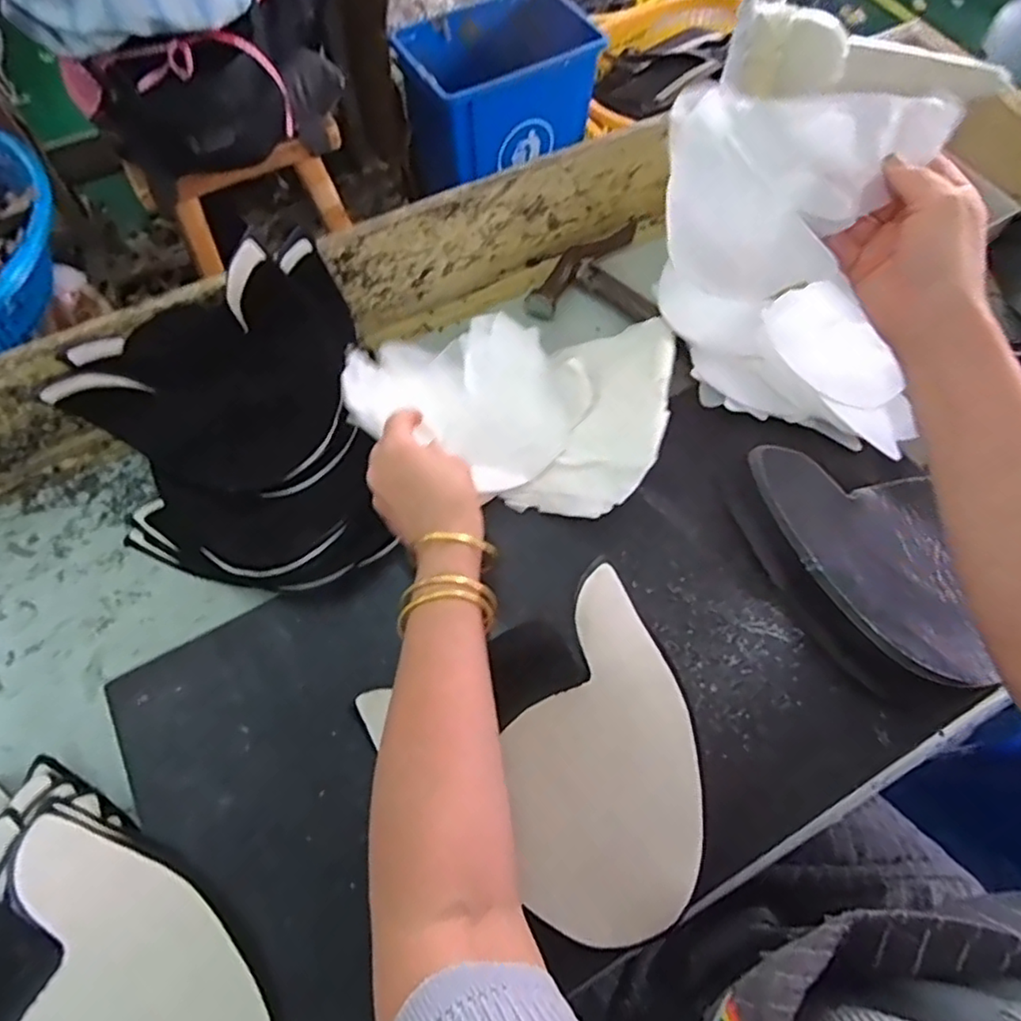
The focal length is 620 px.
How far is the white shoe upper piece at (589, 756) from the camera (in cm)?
38.8
